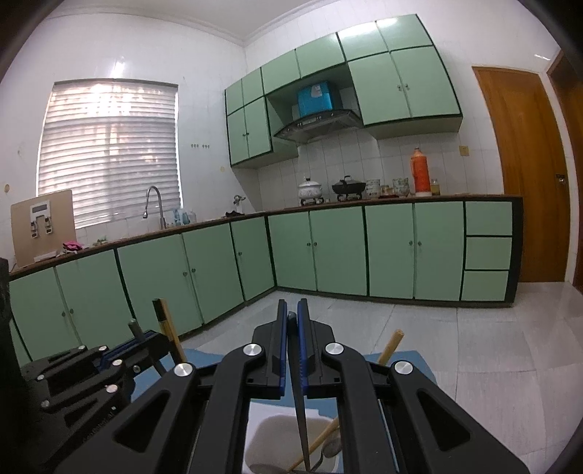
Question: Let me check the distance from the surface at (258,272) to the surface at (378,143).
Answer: 166 cm

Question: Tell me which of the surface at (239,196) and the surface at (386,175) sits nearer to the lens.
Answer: the surface at (386,175)

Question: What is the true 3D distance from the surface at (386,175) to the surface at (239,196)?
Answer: 154 cm

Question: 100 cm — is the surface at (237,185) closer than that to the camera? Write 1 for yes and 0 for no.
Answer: 0

